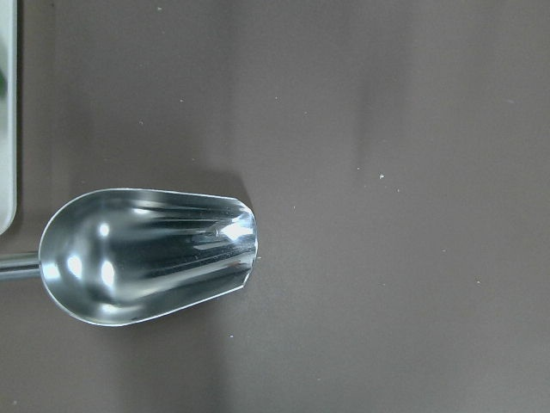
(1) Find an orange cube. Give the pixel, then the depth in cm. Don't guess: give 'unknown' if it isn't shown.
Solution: unknown
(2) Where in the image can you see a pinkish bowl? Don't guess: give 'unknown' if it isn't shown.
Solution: unknown
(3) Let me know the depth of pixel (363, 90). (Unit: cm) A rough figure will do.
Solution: about 29 centimetres
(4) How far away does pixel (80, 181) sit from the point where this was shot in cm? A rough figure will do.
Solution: about 30 centimetres
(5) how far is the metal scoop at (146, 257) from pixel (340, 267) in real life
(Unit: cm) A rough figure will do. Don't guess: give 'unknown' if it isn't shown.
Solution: about 15 centimetres
